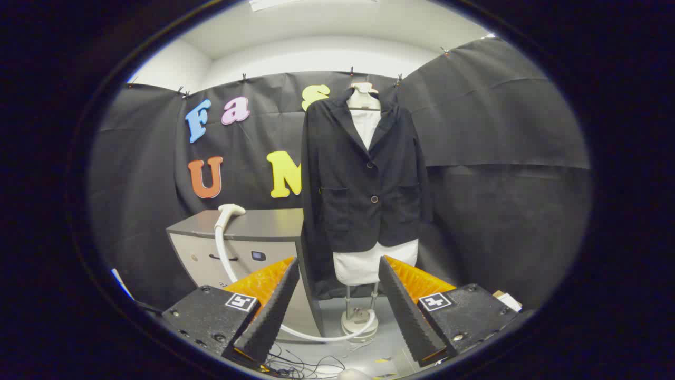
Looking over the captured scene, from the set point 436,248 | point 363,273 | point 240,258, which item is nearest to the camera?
point 240,258

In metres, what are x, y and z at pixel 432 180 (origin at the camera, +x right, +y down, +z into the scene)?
(0.489, -0.077, 0.827)

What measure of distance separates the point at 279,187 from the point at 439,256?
3.495 ft

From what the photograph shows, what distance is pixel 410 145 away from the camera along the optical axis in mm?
561

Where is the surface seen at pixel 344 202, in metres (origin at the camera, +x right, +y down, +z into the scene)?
(0.005, 0.033, 0.526)

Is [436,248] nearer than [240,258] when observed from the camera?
No

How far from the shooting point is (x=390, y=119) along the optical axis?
0.531 meters

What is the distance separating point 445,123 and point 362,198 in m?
0.618

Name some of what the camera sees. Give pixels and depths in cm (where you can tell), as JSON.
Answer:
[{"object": "black jacket", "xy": [363, 179], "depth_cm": 53.4}, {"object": "grey cabinet", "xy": [248, 237], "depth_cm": 40.4}, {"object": "white mannequin", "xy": [375, 267]}]

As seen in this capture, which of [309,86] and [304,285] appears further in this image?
[309,86]

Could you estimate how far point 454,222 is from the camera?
0.707 metres

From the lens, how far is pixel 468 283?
584mm

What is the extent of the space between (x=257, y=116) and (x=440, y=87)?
1.072 meters

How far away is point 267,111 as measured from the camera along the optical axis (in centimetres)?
85.8

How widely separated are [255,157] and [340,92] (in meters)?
0.729

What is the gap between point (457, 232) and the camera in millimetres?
691

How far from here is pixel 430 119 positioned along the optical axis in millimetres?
751

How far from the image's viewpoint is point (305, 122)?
0.535m
